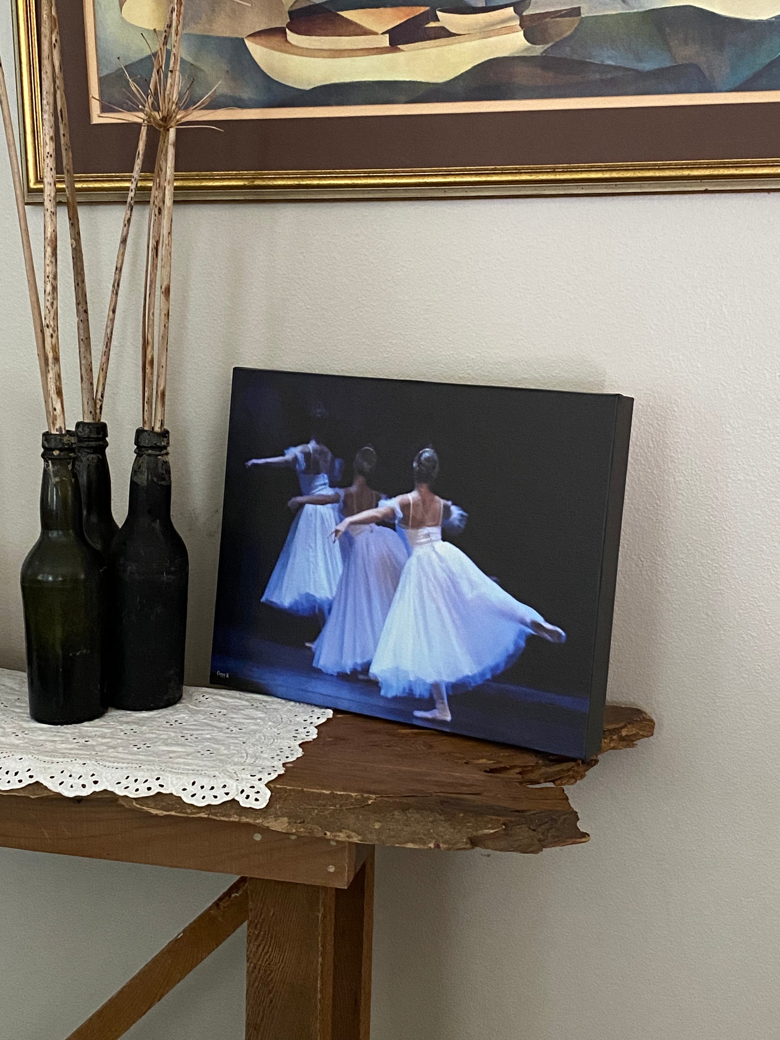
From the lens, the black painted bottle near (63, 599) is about 4 ft away.
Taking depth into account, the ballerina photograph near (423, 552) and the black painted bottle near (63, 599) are 1 ft apart.
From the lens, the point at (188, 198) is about 4 ft away.
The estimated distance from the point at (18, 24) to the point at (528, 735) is 3 ft.
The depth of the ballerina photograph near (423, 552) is 4 ft.
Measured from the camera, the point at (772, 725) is 4 ft away.
